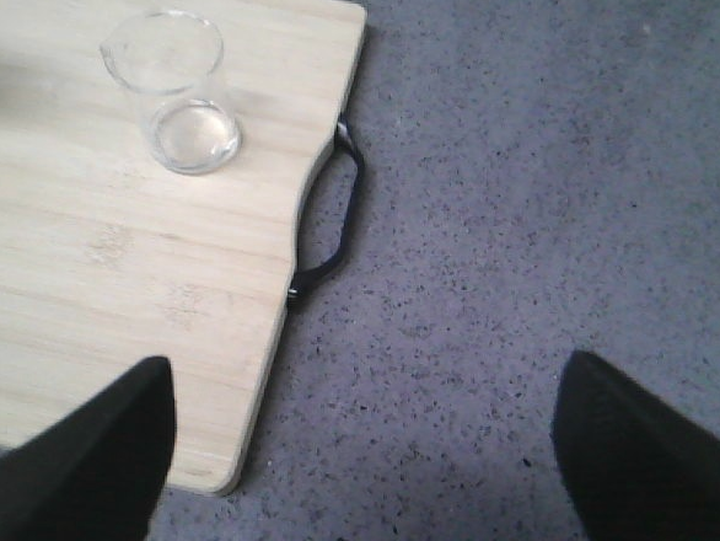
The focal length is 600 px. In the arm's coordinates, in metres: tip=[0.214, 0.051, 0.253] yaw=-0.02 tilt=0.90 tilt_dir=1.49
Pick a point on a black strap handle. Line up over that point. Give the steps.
Black strap handle: pixel (306, 279)
Where the gripper would land: (352, 500)
Error right in the picture ~ -0.021 m
Error up in the picture ~ 0.092 m
Picture right, in the arm's axes = (cos(yaw), sin(yaw)) = (cos(-0.02), sin(-0.02)) = (1.000, -0.020)
Picture up, in the arm's axes = (-sin(yaw), cos(yaw)) = (0.020, 1.000)
Move = error right * picture right + error up * picture up = -0.021 * (1.000, -0.020) + 0.092 * (0.020, 1.000) = (-0.019, 0.092) m
Target = tip + move = (0.214, 0.051) + (-0.019, 0.092) = (0.195, 0.143) m
Distance to move = sqrt((-0.019)**2 + 0.092**2) = 0.094 m
Lined up already (within 0.02 m)? 0.094 >= 0.02, so no
